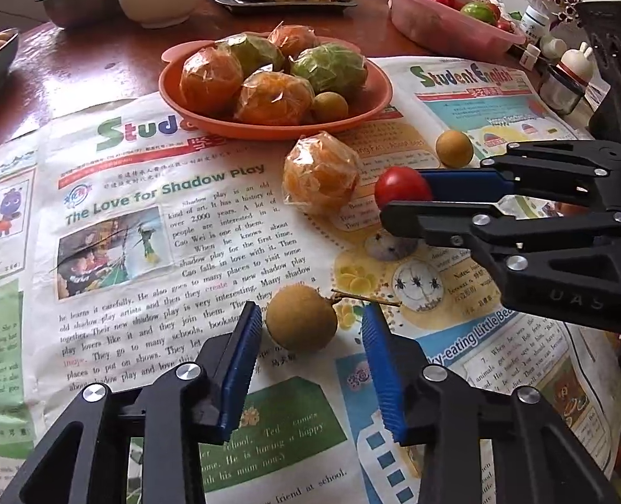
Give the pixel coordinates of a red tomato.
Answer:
(400, 186)

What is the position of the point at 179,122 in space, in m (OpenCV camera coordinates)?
(-0.085, -0.082, 0.183)

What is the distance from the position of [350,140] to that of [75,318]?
184 millimetres

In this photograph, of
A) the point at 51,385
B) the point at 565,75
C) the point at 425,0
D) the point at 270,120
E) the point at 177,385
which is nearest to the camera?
the point at 177,385

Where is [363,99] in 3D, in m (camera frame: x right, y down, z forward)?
(0.037, -0.107, 0.206)

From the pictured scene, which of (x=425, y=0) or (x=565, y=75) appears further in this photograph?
(x=565, y=75)

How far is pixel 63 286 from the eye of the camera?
0.386ft

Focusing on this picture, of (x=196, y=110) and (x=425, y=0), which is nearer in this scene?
(x=196, y=110)

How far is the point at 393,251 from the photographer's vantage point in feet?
0.51

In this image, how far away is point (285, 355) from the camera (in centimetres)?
12.4

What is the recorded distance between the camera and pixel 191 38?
0.26 metres

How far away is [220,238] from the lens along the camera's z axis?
146mm

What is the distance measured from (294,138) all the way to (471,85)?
0.814 feet

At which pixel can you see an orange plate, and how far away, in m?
(363, 103), 0.204 m

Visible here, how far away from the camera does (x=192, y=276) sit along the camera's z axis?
0.13m

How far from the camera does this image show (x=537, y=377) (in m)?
0.13

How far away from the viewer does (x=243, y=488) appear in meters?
0.09

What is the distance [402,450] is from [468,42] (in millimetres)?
400

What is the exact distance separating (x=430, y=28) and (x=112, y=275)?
39.7cm
